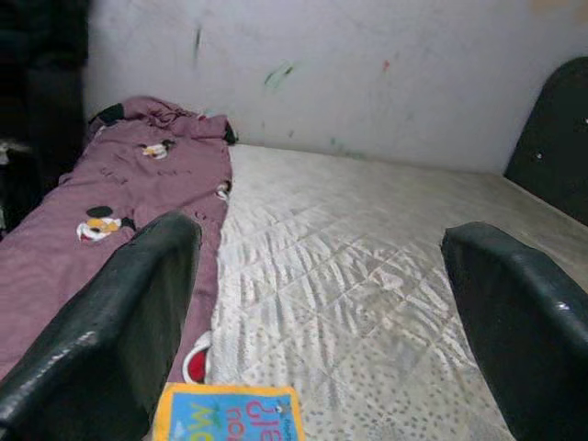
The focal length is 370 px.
| measured depth of the spot at pixel 281,71 (mm) | 1369 |
| camera depth of the spot at pixel 28,27 (mm) | 894 |
| closer one (the spot at pixel 525,332, the spot at pixel 59,245) | spot at pixel 525,332 |
| camera range to the spot at pixel 118,227 (mm) | 783 |
